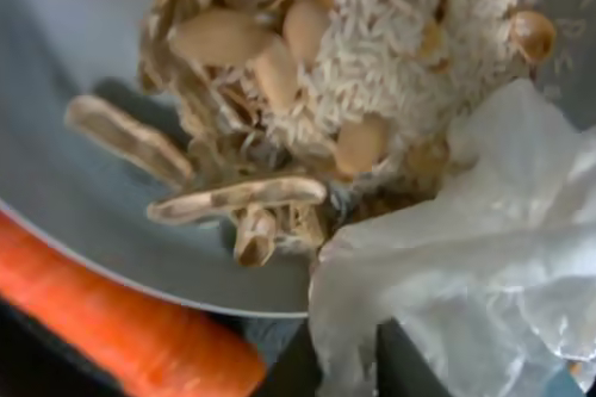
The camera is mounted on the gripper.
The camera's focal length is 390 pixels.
> Suppose a half-photo thumbnail must exclude the part of the napkin near x=509, y=243. Which half, left or right, should it show?
A) right B) left
B
> With sorted(objs, key=lambda o: -o.x), would the orange carrot near x=116, y=327 appear after or before a detection at the image's centre column?
A) before B) after
B
> Looking through the wrist camera, on which side of the gripper would you not find the orange carrot near x=116, y=327: right or left?
A) left B) right
B
